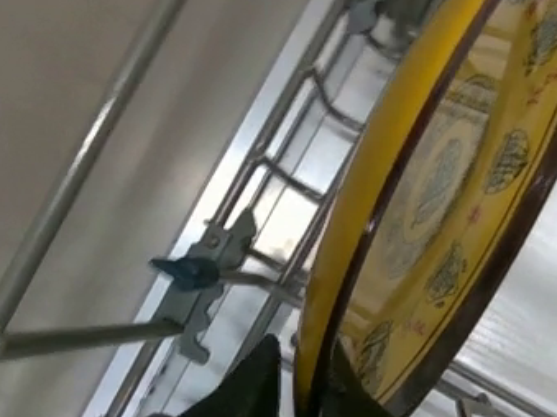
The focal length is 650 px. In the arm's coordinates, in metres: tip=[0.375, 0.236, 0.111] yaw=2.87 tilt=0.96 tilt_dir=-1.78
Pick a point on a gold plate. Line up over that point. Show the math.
Gold plate: at (478, 115)
Spot straight below the gripper: (331, 336)
Error right in the image ≈ 0.043 m
Error up in the image ≈ 0.058 m
Image right, in the arm's axes = (cos(yaw), sin(yaw)) = (cos(2.87), sin(2.87)) = (-0.963, 0.268)
Image up, in the arm's axes = (-sin(yaw), cos(yaw)) = (-0.268, -0.963)
Move = error right × image right + error up × image up = 0.043 × (-0.963, 0.268) + 0.058 × (-0.268, -0.963) = (-0.057, -0.044) m
New position = tip + move = (0.375, 0.236) + (-0.057, -0.044) = (0.318, 0.192) m
Length of the move = √((-0.057)² + (-0.044)²) = 0.072 m
Lined up already (within 0.02 m)? 0.072 ≥ 0.02, so no
